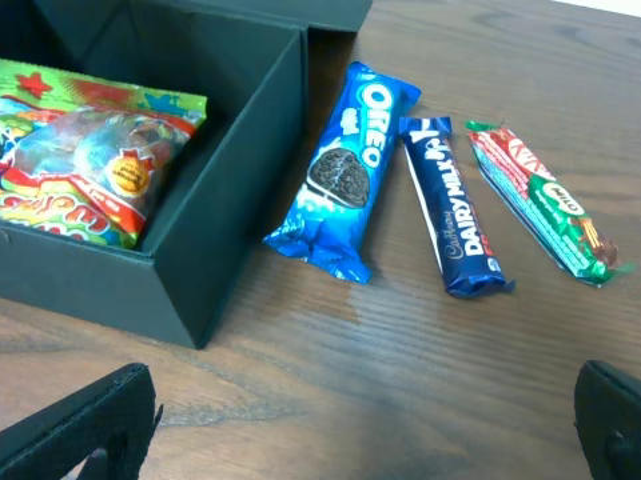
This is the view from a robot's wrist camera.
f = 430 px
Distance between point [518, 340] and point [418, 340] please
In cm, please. About 5.5cm, straight-line.
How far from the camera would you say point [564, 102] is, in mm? I'd say 359mm.
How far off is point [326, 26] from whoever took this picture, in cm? I'd estimate 41.6cm.
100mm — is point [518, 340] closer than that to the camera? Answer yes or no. no
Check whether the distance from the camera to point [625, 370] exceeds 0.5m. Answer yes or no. no
